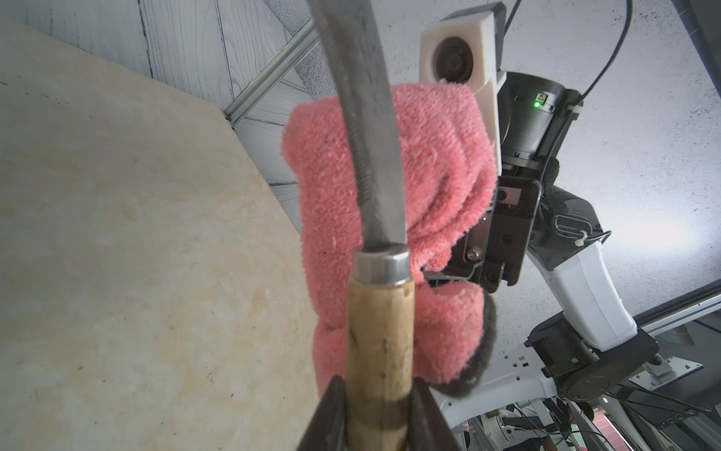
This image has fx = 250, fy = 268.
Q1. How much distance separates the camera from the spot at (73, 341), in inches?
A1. 8.7 in

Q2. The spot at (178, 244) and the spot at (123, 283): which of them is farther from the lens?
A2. the spot at (178, 244)

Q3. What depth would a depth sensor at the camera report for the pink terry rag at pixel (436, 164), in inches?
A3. 3.5 in

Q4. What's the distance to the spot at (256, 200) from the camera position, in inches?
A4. 22.6 in

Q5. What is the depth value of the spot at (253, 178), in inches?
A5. 24.2 in

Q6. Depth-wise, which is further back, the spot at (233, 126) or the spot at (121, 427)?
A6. the spot at (233, 126)

